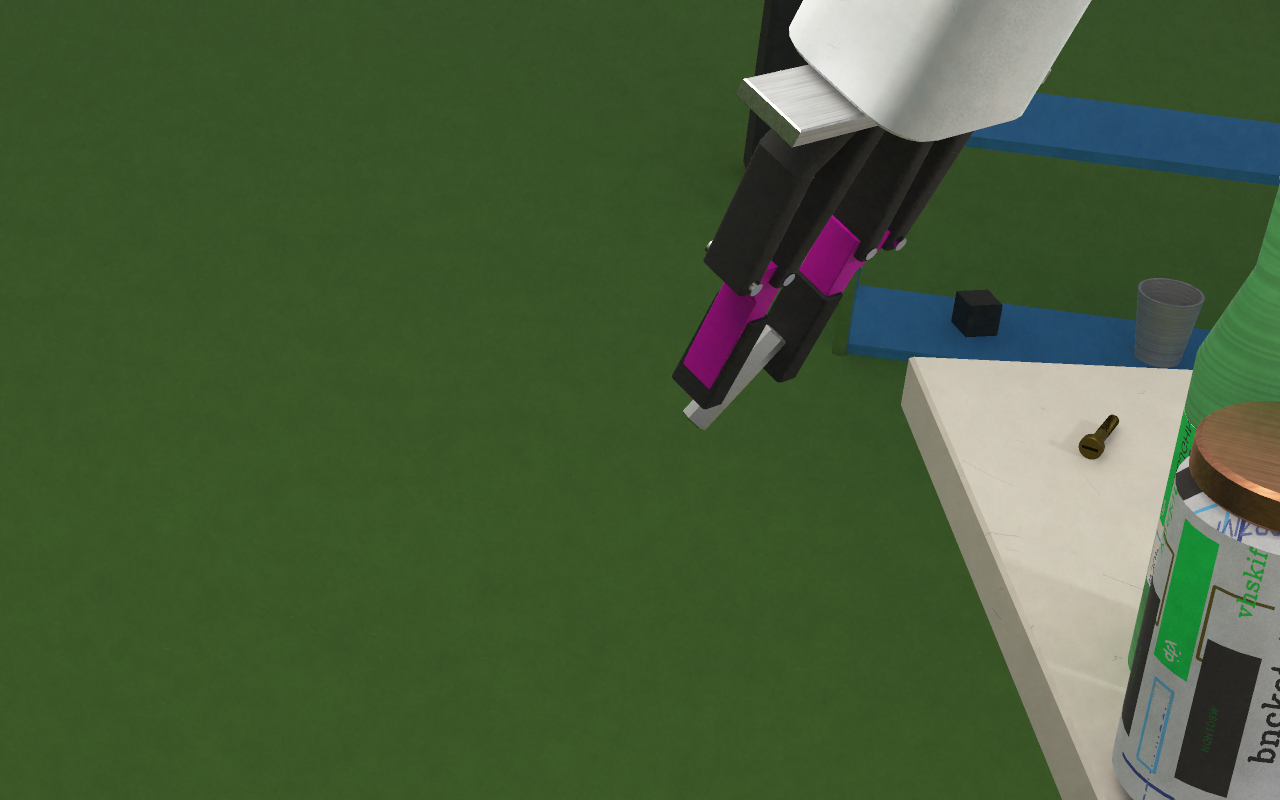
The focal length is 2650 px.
Depth of the bolt at column 1096, row 440 from the viewer? A rough figure will do. Spell it out.

four feet

Depth of the point at column 1087, row 723 from the viewer? A rough figure will do. Spell it out.

three feet

Depth of the point at column 730, row 454 from the viewer? A rough figure will do. Spell it out.

nine feet

Depth of the point at column 243, row 172 from the viewer? A rough figure will do. Spell it out.

ten feet

Depth of the point at column 1193, row 471 from the viewer? A rough figure will do. Spell it out.

three feet

Depth of the point at column 1217, row 355 from the viewer? A rough figure will do. Spell it out.

three feet

distance the point at column 943, row 787 and the point at column 1087, row 723
A rough figure will do. Spell it out.

four feet

